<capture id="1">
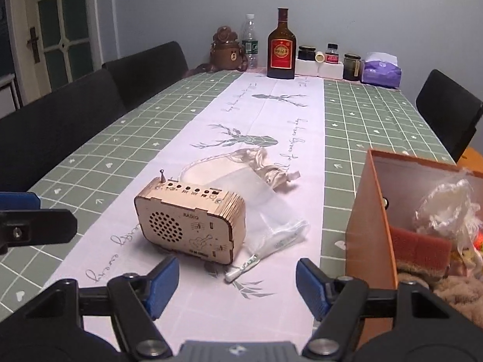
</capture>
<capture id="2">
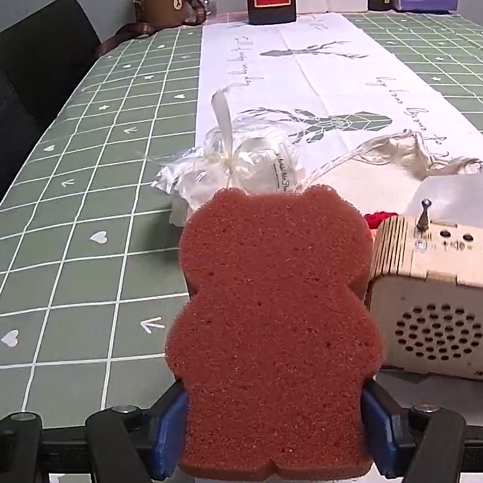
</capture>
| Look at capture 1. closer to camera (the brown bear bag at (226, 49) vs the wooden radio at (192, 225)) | wooden radio |
